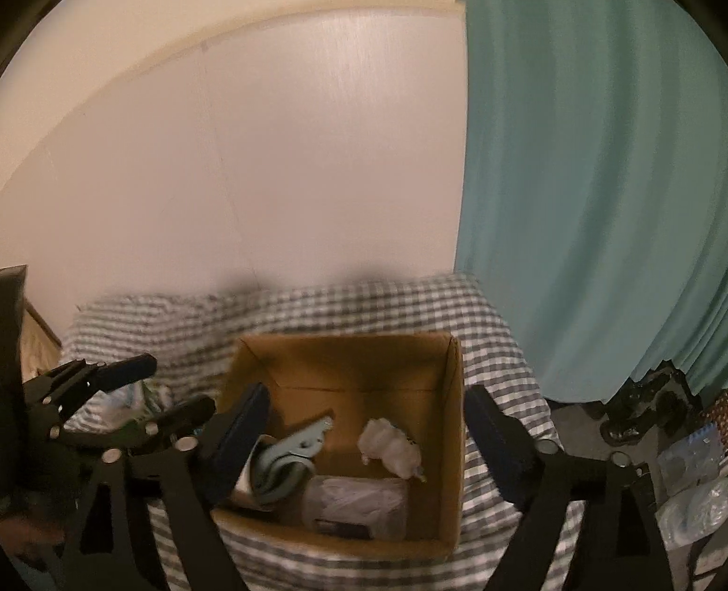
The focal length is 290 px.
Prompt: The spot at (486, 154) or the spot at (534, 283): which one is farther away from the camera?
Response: the spot at (534, 283)

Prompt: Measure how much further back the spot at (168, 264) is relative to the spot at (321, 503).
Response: 20.8 cm

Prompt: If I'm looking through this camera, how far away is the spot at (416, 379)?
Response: 29.1 cm

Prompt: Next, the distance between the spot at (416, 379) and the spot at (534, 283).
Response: 44.2 cm

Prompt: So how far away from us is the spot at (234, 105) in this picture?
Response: 27.1 cm

